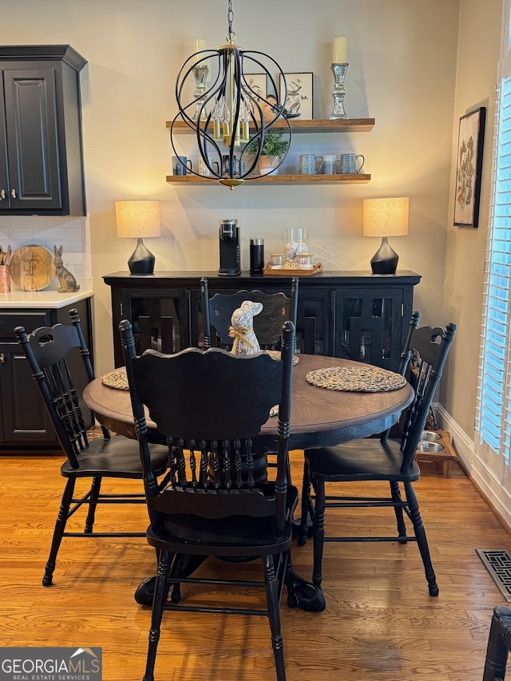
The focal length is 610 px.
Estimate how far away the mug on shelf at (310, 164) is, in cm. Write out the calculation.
Endpoints: (298, 164), (322, 164)
True size ≈ 15.7 cm
Size in the image = 322 - 298 = 24 px
Distance = focal length × true size / size in the image = 610 × 15.7 / 24 = 399.0 cm
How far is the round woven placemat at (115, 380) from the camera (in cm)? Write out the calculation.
Endpoints: (101, 379), (127, 379)
True size ≈ 10.6 cm
Size in the image = 127 - 101 = 26 px
Distance = focal length × true size / size in the image = 610 × 10.6 / 26 = 248.7 cm
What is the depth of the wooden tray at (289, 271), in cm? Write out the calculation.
Endpoints: (263, 271), (322, 268)
True size ≈ 37.2 cm
Size in the image = √((322 - 263)² + (271 - 268)²) = 59 px
Distance = focal length × true size / size in the image = 610 × 37.2 / 59 = 384.6 cm
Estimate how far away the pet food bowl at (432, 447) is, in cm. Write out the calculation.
Endpoints: (417, 445), (444, 450)
True size ≈ 15.9 cm
Size in the image = √((444 - 417)² + (450 - 445)²) = 27 px
Distance = focal length × true size / size in the image = 610 × 15.9 / 27 = 359.2 cm
